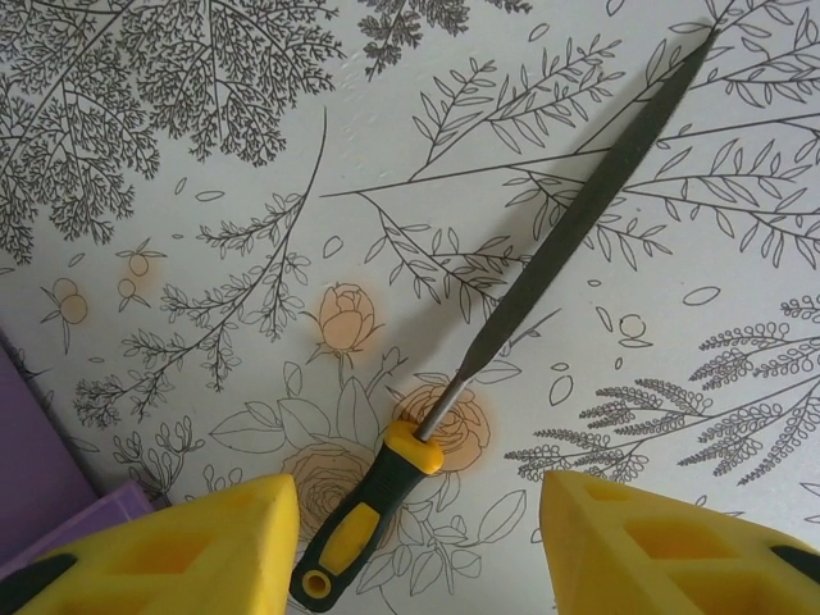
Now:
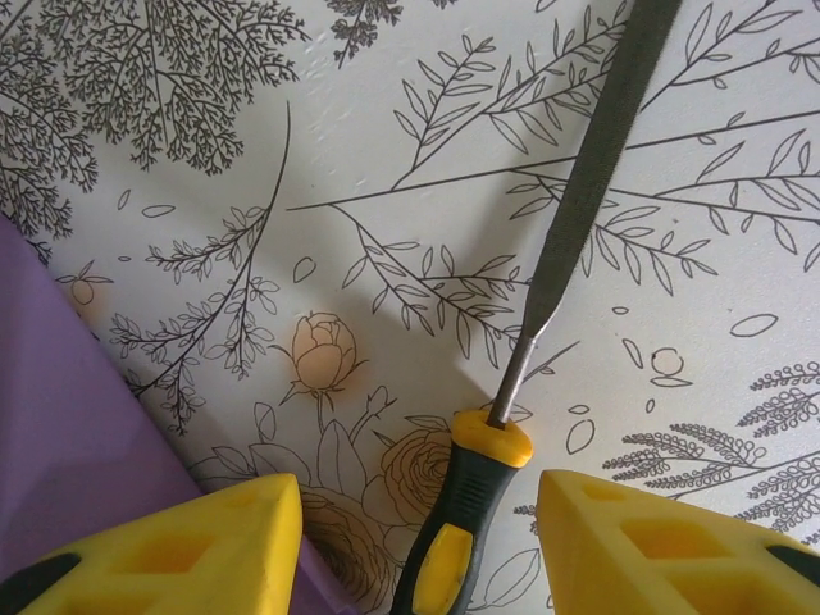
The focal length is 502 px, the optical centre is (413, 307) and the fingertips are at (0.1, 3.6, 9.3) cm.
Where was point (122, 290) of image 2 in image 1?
[173, 263]
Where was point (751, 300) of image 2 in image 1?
[699, 275]
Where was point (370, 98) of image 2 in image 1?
[394, 105]
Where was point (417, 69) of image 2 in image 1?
[432, 84]
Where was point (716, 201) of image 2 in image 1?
[671, 194]
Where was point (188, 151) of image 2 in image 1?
[239, 146]
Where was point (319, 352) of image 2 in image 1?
[342, 318]
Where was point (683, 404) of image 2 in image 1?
[645, 362]
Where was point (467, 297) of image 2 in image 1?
[468, 271]
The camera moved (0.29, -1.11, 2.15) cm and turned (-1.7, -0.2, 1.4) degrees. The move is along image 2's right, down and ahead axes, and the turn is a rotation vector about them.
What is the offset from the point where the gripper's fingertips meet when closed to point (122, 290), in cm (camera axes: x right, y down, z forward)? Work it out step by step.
Match in image 1: (173, 263)
Lens distortion: small
With the camera's turn undone = (173, 263) rotated by (1.7, 0.2, -1.4) degrees = (173, 254)
Disparity in x = 173 - 122 = 51 px
Pixels from centre = 173 - 413 = -240 px
Depth = (focal length × move right - pixels from centre × move ahead) / disparity = (502 × 0.29 - (-240) × 2.15) / 51 = (145.58 - (-516)) / 51 = 661.58 / 51 = 13.0 cm
Right of the camera = (x - centre x) × depth / focal length = (122 - 413) × 13.0 / 502 = -7.5 cm
Down from the camera = (y - centre y) × depth / focal length = (290 - 307) × 13.0 / 502 = -0.4 cm
Offset = (right, down, depth) - fingertips = (-7.5, -0.4, 13.0) - (0.1, 3.6, 9.3) = (-7.6, -4.0, 3.7) cm
Would closing now pinch that exact spot? no
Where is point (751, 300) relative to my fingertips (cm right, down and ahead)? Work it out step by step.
Match in image 1: (699, 275)
Lens distortion: small
With the camera's turn undone = (699, 275) rotated by (1.7, 0.2, -1.4) degrees = (701, 253)
Disparity in x = 701 - 751 = -50 px
Pixels from centre = 701 - 413 = 288 px
Depth = (focal length × move right - pixels from centre × move ahead) / disparity = (502 × 0.29 - 288 × 2.15) / (-50) = (145.58 - 619.2) / (-50) = -473.62 / (-50) = 9.5 cm
Right of the camera = (x - centre x) × depth / focal length = (751 - 413) × 9.5 / 502 = 6.4 cm
Down from the camera = (y - centre y) × depth / focal length = (300 - 307) × 9.5 / 502 = -0.1 cm
Offset = (right, down, depth) - fingertips = (6.4, -0.1, 9.5) - (0.1, 3.6, 9.3) = (6.3, -3.7, 0.2) cm
Would closing now pinch that exact spot? no
